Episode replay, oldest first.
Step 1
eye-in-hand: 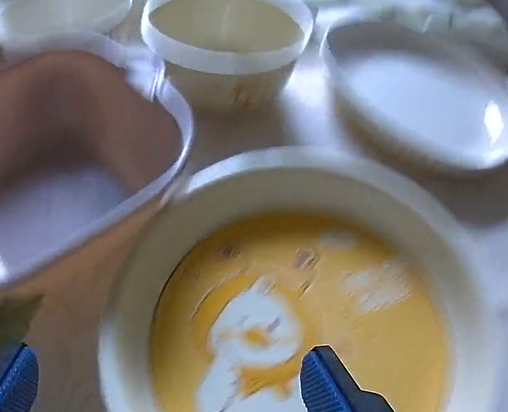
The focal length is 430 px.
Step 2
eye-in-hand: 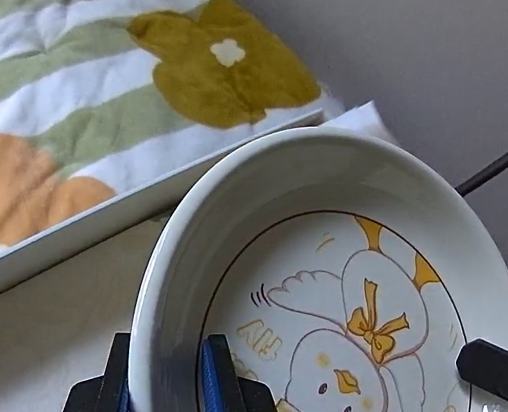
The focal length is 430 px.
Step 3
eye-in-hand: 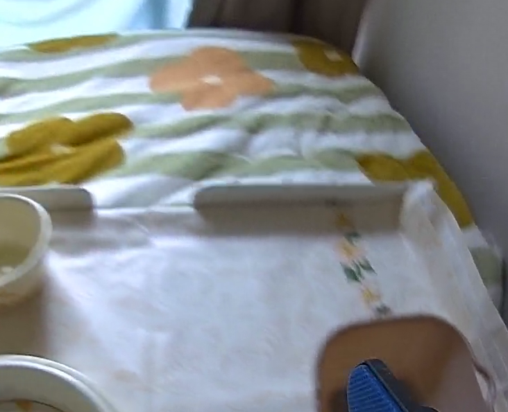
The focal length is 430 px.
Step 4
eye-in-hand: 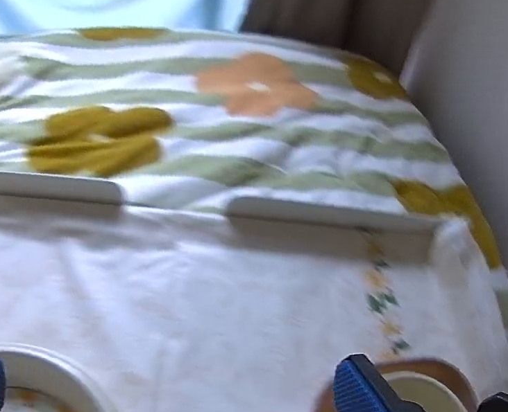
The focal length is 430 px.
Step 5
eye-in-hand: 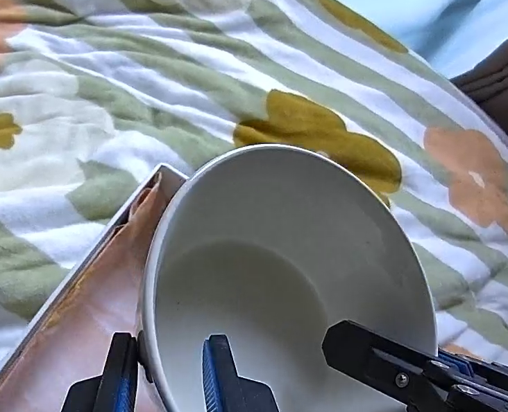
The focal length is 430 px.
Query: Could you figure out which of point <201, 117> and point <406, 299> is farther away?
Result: point <201, 117>
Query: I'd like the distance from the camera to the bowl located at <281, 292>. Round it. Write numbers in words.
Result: seventeen centimetres
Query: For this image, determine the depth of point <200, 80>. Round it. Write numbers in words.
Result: fifty-nine centimetres
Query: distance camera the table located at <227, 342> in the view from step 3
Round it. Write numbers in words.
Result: thirty-five centimetres
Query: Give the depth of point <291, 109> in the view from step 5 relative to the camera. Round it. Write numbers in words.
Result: sixty-three centimetres
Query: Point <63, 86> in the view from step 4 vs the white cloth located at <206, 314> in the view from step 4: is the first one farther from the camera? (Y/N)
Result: Y
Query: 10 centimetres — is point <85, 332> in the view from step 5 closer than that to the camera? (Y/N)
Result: N
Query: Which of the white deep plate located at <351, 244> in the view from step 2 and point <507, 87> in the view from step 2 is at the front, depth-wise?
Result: the white deep plate located at <351, 244> in the view from step 2
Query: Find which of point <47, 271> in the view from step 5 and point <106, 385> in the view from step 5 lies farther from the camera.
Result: point <47, 271> in the view from step 5
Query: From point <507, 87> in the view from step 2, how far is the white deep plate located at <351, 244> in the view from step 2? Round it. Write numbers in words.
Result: fifty-six centimetres
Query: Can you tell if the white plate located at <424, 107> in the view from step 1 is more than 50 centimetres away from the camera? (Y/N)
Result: N
